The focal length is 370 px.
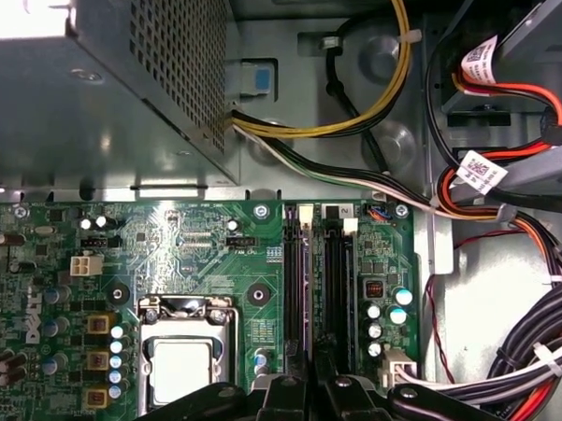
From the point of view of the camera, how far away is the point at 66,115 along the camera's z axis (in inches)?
3.67

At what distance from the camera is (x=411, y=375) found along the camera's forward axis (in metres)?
0.159

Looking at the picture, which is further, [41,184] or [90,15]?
[41,184]

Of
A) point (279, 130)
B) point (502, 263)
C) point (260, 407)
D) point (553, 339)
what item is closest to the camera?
point (260, 407)

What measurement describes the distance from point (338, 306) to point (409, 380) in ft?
0.145

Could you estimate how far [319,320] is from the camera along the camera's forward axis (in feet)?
0.605

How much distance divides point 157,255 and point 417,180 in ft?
0.479

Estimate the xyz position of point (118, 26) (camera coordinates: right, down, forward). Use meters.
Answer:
(-0.032, -0.036, 0.073)

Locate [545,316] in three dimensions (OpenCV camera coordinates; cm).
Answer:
(9.8, 3.9, 13.4)

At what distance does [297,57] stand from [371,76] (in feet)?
0.144

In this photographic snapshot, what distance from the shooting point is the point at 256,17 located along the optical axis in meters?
0.217

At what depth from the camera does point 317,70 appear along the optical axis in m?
0.213

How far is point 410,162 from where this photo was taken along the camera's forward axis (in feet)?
0.670

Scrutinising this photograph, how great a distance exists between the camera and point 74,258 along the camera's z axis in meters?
0.190

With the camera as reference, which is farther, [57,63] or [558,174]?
[558,174]

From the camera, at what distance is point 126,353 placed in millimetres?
190

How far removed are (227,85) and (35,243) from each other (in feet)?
0.448
